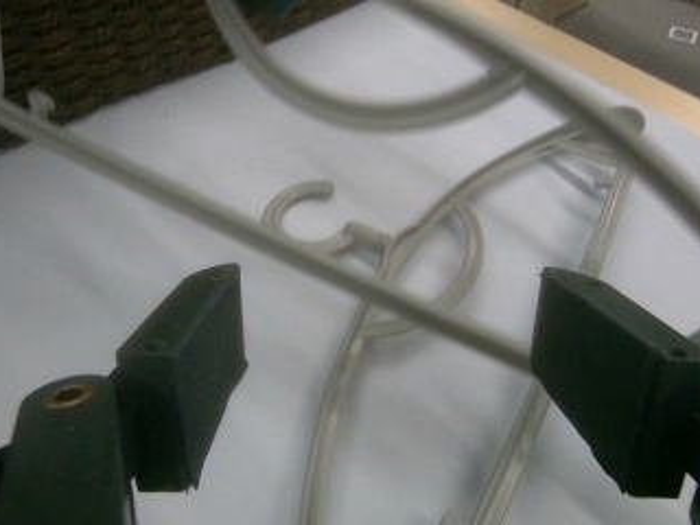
The camera sees the surface at (598, 158) at a depth of 35.1cm.
From the lens, the surface at (652, 283) is about 28.8cm away.
From the lens, the surface at (495, 224) is about 31.0cm away.
The photo places the surface at (607, 392) at a depth of 7.9cm.
Measured from the camera, the closer of the surface at (416, 453) and the surface at (631, 421) is the surface at (631, 421).
The vector from the surface at (652, 283) to the surface at (416, 453) has a length of 18.4cm.
